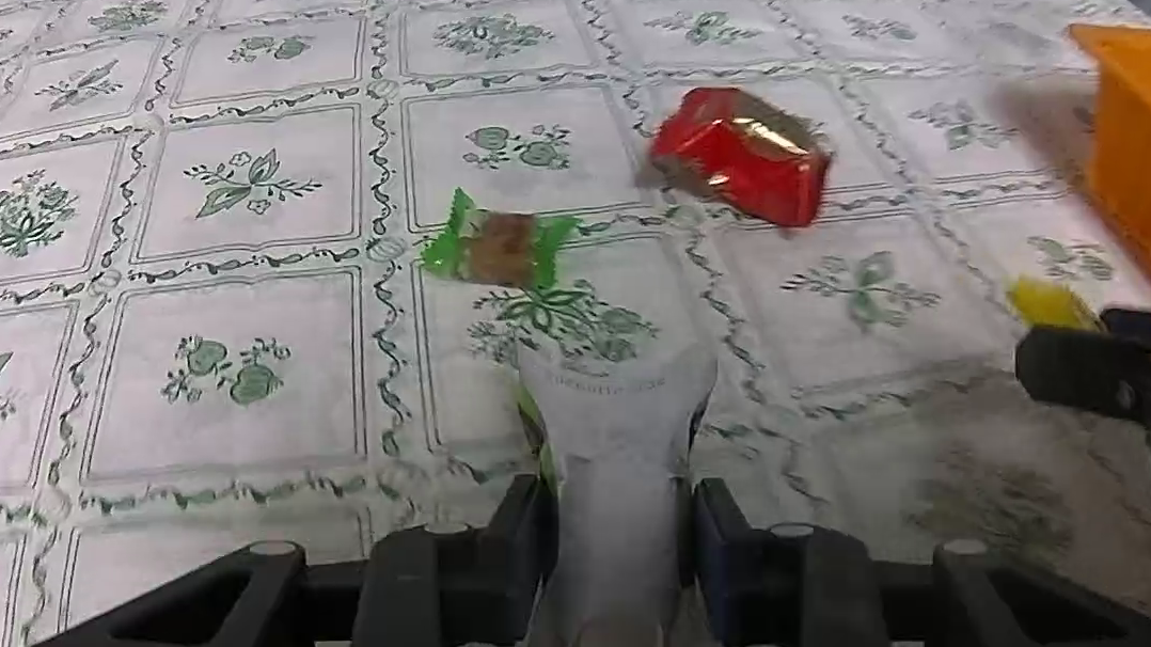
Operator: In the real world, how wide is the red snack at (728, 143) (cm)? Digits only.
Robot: 3.8
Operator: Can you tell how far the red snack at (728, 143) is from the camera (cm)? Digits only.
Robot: 26.6
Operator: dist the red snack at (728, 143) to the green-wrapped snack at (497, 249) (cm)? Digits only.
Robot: 8.7
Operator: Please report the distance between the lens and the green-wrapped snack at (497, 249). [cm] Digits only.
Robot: 24.1
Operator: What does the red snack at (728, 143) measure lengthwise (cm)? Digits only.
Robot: 5.9
